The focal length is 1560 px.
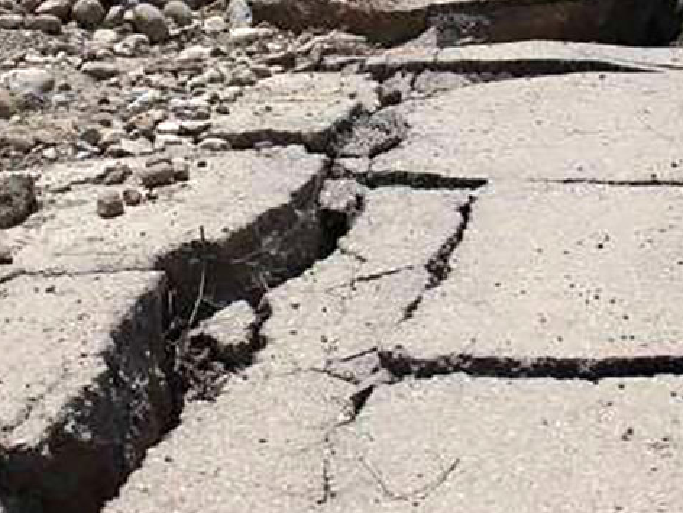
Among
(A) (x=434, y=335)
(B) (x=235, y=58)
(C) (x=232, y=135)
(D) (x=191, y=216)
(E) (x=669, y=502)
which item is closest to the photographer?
(E) (x=669, y=502)

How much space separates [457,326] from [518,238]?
0.80m

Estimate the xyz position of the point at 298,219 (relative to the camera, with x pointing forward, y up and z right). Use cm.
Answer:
(512, 12, -14)

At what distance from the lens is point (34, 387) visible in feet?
12.0

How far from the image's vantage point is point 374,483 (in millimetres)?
3400

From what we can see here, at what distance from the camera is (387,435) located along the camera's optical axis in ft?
11.8

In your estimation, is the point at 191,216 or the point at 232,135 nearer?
the point at 191,216

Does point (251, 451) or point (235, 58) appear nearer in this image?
point (251, 451)

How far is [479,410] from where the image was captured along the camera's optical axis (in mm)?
3685

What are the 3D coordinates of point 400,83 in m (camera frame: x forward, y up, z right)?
(7.05, 0.78, 0.26)

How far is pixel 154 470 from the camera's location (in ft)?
11.7

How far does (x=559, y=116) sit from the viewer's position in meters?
6.38

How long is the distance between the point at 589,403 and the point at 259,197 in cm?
169

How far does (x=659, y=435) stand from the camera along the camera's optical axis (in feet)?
11.6

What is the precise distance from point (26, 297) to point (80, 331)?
1.18 ft

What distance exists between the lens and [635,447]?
3.49m

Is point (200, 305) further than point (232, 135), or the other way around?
point (232, 135)

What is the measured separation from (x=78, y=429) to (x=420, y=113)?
322 cm

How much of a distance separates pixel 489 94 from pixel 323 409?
3249 millimetres

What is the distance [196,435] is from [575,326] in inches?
41.1

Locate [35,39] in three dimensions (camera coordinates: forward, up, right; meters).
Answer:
(7.51, 1.06, -1.50)

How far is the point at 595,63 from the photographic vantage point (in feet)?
23.9

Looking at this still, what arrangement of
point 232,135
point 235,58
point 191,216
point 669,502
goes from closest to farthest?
point 669,502
point 191,216
point 232,135
point 235,58
